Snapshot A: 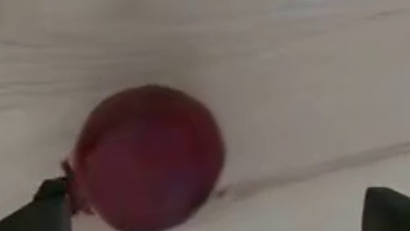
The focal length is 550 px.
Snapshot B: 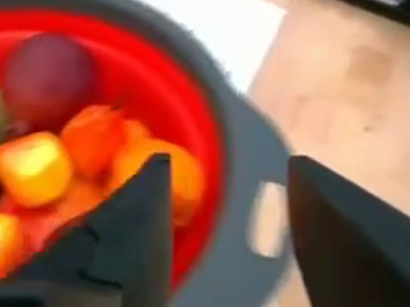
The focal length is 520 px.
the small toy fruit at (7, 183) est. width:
1 inch
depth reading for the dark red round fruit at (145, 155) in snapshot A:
6 inches
